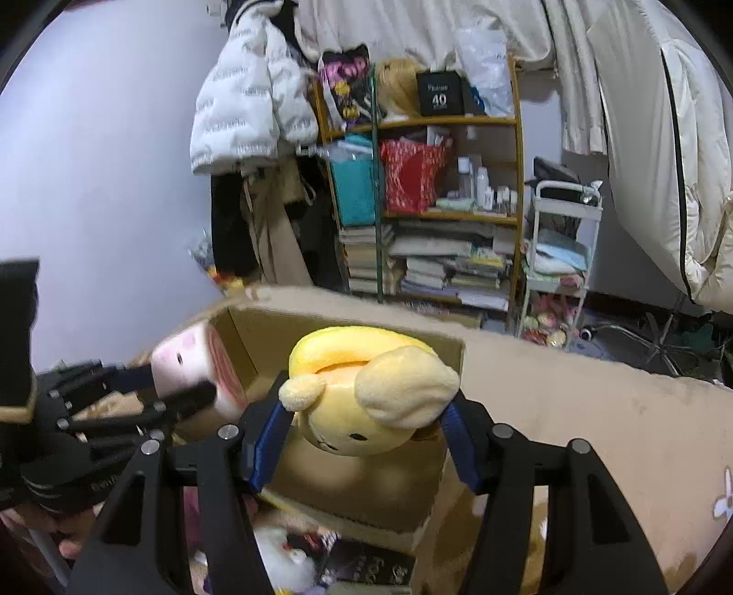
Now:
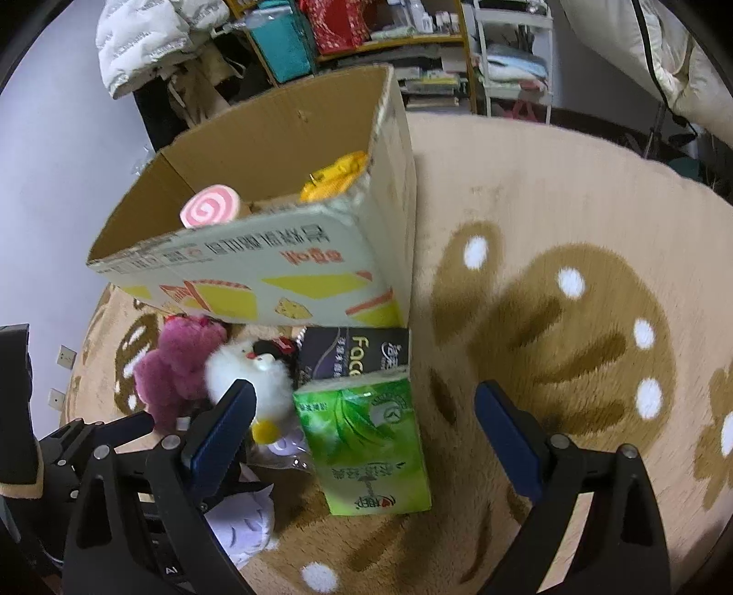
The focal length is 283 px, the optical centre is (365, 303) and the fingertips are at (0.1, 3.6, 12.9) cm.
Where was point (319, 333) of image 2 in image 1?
[346, 547]
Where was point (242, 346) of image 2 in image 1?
[277, 533]
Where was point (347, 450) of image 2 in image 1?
out of view
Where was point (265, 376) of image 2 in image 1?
[298, 568]
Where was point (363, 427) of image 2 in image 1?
out of view
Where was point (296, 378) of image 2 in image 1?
[320, 572]
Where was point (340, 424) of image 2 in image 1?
out of view
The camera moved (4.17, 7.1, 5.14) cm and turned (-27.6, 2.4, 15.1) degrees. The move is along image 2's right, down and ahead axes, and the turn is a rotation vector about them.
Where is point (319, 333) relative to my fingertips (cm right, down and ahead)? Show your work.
In image 1: (346, 547)
Lens distortion: too large to triangulate
Depth ≈ 16.6 cm
Right of the camera = (x - centre x) × depth / focal length = (319 - 365) × 16.6 / 283 = -2.7 cm
Down from the camera = (y - centre y) × depth / focal length = (333 - 303) × 16.6 / 283 = 1.8 cm
From the fingertips = (right, down, depth) - fingertips = (-2.7, 1.8, 16.6) - (0.1, 3.6, 12.9) = (-2.8, -1.8, 3.7) cm
Between the fingers? no
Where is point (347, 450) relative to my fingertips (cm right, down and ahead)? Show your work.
In image 1: out of view, so can't triangulate
Depth ≈ 11.3 cm
Right of the camera ≈ -0.8 cm
Down from the camera ≈ 6.5 cm
From the fingertips = (right, down, depth) - fingertips = (-0.8, 6.5, 11.3) - (0.1, 3.6, 12.9) = (-0.9, 2.9, -1.6) cm
Between the fingers? no
